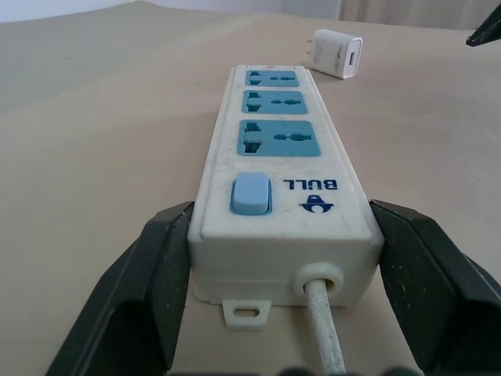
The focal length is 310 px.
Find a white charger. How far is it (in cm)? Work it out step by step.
Location: (334, 53)
Edge pixels: (312, 48), (358, 60)
Apparent span = √((358 − 312)² + (60 − 48)²) = 48 px
True span ≈ 4.8 cm
Distance = focal length × true span / apparent span = 310 × 4.8 / 48 = 31.0 cm
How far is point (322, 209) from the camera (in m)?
0.093
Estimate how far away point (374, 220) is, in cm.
9.2
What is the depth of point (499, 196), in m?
0.166
